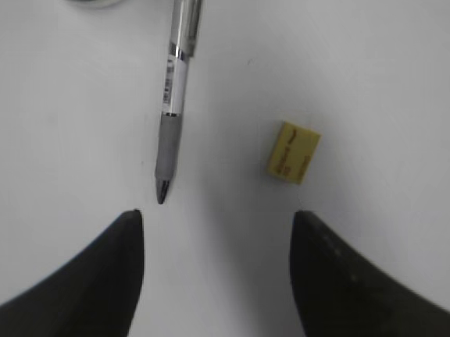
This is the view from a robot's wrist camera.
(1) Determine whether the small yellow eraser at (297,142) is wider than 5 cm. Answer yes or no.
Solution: No.
